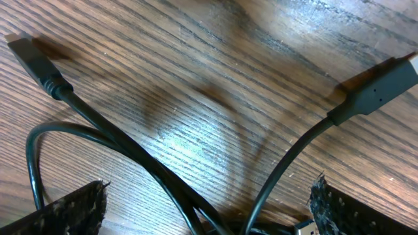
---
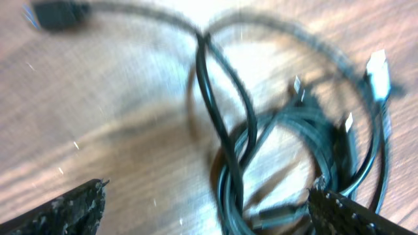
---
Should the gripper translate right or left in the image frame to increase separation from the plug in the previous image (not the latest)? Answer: left
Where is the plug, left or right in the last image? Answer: left
